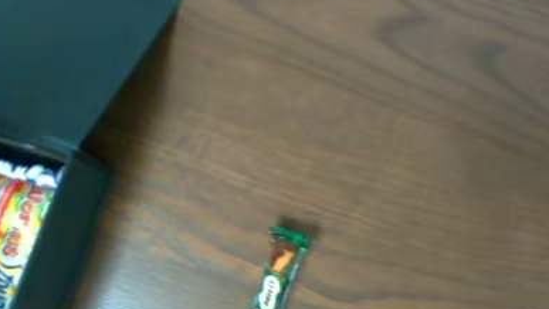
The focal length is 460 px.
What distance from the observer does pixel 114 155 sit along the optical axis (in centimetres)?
40.6

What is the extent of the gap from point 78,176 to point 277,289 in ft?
0.569

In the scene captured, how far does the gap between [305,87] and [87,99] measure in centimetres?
18.4

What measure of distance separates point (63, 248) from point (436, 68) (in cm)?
35.3

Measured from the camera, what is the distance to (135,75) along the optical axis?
421 mm

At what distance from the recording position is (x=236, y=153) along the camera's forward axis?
0.407 metres

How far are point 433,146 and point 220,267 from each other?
0.215 meters

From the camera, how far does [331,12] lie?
17.16 inches

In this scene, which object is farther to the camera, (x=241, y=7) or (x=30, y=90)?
(x=241, y=7)

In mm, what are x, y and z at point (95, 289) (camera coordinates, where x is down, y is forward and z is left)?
(115, 382, 151)

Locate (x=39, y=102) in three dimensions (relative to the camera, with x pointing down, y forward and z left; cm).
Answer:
(-3.8, 34.4, 17.5)

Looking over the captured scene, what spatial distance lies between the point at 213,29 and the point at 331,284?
252 millimetres

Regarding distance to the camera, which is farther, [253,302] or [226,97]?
[226,97]

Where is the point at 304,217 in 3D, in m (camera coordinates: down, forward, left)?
(0.055, 0.396, -0.026)

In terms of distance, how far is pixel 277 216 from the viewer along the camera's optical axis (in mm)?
396

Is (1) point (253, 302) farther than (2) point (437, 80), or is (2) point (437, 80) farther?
(2) point (437, 80)

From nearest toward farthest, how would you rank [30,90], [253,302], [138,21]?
[30,90] < [253,302] < [138,21]

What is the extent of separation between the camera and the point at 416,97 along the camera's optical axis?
419 mm

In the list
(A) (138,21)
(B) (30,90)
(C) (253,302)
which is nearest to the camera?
(B) (30,90)

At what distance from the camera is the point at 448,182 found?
1.323 feet

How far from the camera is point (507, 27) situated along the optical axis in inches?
17.09

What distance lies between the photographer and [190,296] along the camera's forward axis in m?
0.382

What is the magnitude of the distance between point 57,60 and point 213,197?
6.59 inches
